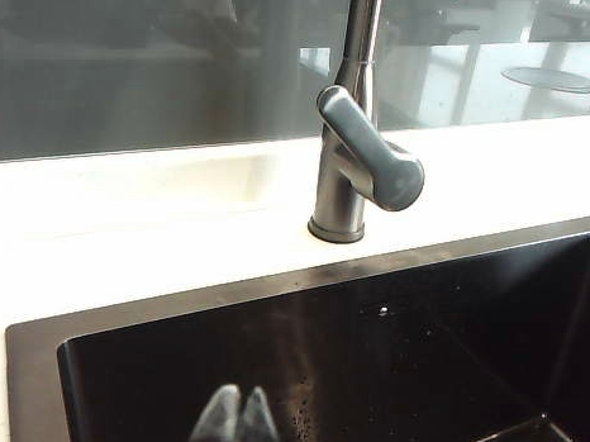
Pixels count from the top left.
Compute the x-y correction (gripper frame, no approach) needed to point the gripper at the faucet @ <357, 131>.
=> 4.3 cm to the right / 6.4 cm down
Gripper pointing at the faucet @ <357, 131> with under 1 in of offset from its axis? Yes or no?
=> no
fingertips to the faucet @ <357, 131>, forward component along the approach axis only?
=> about 26.1 cm
